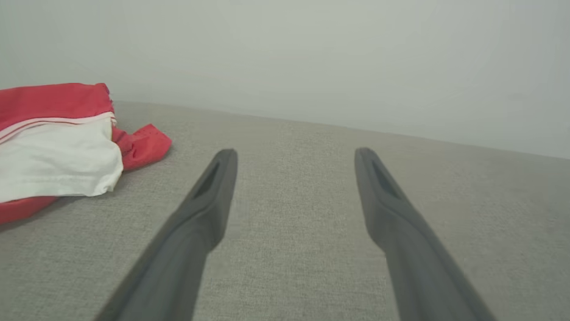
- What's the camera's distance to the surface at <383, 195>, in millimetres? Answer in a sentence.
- Looking through the camera, the surface at <383, 195> is about 79 millimetres away.
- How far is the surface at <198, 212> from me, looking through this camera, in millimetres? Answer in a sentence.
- From the viewpoint of this photo, the surface at <198, 212> is 81 millimetres away.
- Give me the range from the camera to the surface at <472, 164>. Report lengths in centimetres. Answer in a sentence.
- The camera is separated from the surface at <472, 164> by 42 centimetres.
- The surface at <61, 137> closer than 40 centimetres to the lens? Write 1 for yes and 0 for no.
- 1
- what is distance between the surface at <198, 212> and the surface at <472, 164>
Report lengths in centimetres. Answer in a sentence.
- From the surface at <198, 212> to the surface at <472, 164> it is 46 centimetres.
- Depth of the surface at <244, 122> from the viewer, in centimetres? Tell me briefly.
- The surface at <244, 122> sits 46 centimetres from the camera.
